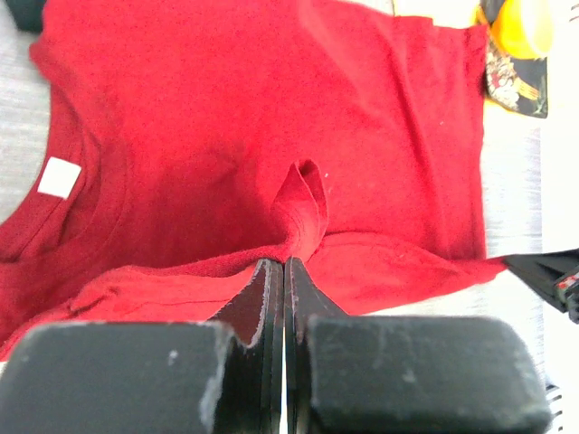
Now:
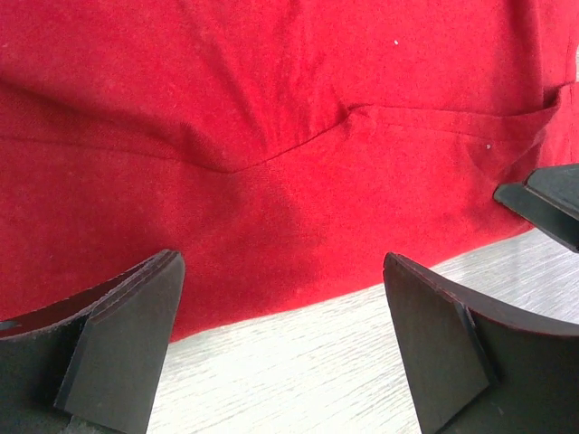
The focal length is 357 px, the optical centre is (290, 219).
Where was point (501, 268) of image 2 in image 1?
[417, 311]
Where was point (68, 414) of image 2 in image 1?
on the gripper
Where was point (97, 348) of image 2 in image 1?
on the gripper
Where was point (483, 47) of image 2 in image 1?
[394, 169]
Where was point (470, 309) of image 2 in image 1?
on the gripper
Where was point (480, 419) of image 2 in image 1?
on the gripper
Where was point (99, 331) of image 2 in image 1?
on the gripper
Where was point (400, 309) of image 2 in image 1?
on the gripper
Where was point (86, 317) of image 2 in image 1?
on the gripper
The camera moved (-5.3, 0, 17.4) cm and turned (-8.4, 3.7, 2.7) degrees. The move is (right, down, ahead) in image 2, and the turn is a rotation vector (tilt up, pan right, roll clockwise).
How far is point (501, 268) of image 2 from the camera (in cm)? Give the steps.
In image 1: (417, 311)
Lens distortion: small
Without the rotation = (417, 311) rotated by (8.4, -3.7, -2.7) degrees = (392, 250)
Disparity in x = 392 - 501 = -109 px
Pixels from centre = 392 - 290 = 102 px
Depth = (focal length × move right - pixels from centre × move ahead) / disparity = (357 × (-5.3) - 102 × 17.4) / (-109) = (-1892.1 - 1774.8) / (-109) = -3666.9 / (-109) = 33.6 cm
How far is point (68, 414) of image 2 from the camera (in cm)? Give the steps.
In image 1: it moves with the camera, so can't triangulate
Depth by eye ≈ 7.3 cm
